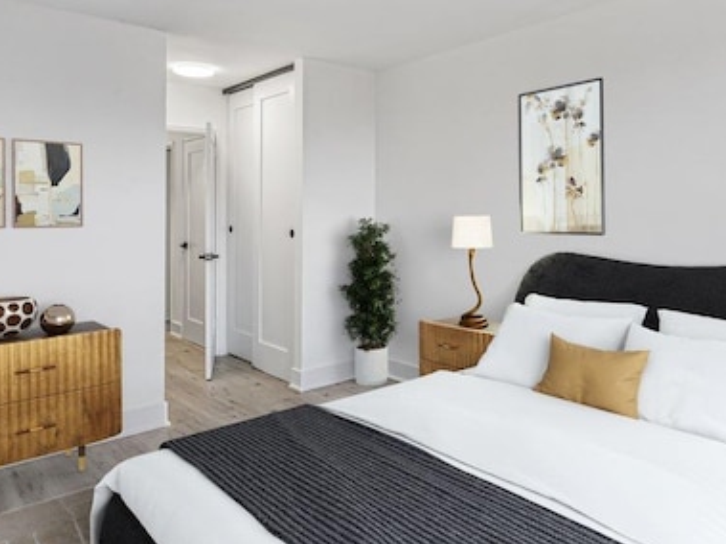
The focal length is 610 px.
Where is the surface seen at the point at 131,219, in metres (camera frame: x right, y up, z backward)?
(-1.46, 0.35, -4.08)

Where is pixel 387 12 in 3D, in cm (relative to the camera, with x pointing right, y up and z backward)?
(16, 160, -362)

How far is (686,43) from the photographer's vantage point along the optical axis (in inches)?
116

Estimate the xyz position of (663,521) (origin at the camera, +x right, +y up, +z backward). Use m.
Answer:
(0.82, -0.67, -1.61)

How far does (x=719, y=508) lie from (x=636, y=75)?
241 cm

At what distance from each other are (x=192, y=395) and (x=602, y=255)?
3.23 metres

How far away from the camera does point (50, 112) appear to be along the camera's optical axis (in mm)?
3760

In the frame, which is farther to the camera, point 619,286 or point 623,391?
point 619,286

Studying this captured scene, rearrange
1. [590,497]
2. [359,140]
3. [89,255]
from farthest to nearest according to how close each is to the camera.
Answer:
[359,140], [89,255], [590,497]

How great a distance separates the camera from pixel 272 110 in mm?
5215

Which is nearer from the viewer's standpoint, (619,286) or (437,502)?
(437,502)

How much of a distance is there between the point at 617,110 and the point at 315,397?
3.01 meters

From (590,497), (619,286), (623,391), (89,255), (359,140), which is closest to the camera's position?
(590,497)

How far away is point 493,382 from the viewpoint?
3.06 meters

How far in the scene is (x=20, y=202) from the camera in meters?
3.72

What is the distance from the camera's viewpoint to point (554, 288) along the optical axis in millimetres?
3572

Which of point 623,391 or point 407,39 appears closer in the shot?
point 623,391

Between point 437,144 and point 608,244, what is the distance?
165 centimetres

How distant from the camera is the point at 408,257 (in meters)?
4.93

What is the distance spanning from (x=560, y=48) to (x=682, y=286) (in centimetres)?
166

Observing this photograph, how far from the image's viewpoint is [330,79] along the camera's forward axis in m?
4.89

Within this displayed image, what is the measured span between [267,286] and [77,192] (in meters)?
1.96

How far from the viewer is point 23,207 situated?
3.73m
